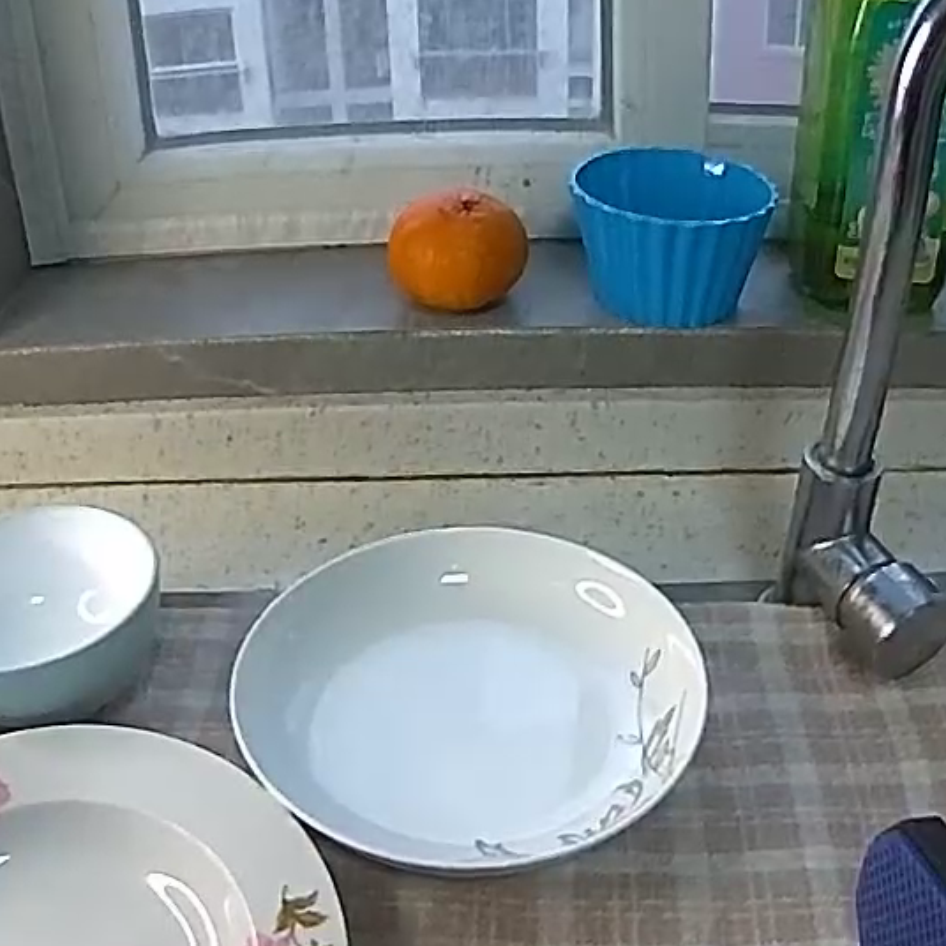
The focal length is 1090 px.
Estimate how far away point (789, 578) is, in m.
0.476
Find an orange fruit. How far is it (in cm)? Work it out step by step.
Pixel: (457, 249)
Edge pixels: (385, 250), (528, 250)
Size in pixels = 528 - 385 = 143 px
Physical size: about 7.7 cm
Depth = focal length * physical size / size in pixels = 1090 * 7.7 / 143 = 58.7 cm
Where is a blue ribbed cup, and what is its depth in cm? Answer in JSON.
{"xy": [668, 230], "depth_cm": 52.1}
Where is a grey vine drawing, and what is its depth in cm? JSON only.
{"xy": [659, 742], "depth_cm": 39.9}
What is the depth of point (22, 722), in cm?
40.4
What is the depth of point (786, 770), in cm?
39.8
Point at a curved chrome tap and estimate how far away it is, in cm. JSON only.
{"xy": [893, 205], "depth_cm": 35.8}
